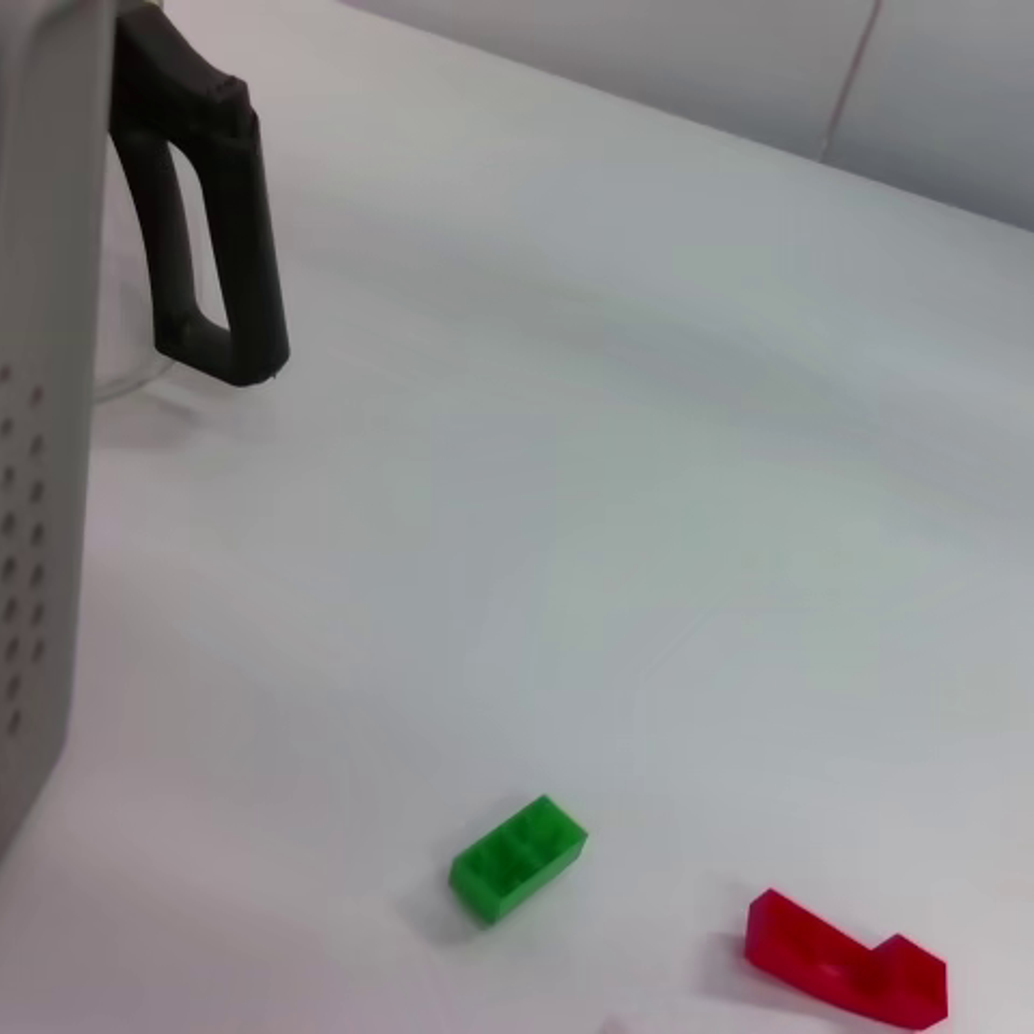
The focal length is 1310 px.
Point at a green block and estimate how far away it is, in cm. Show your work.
Location: (520, 856)
Edge pixels: (462, 901), (568, 817)
Apparent span = sqrt((568 - 462)^2 + (901 - 817)^2) = 135 px
Actual span ≈ 3.3 cm
Depth = focal length * actual span / apparent span = 1310 * 3.3 / 135 = 32.0 cm
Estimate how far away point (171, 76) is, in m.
0.36
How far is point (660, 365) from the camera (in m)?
0.52
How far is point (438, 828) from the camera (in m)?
0.33
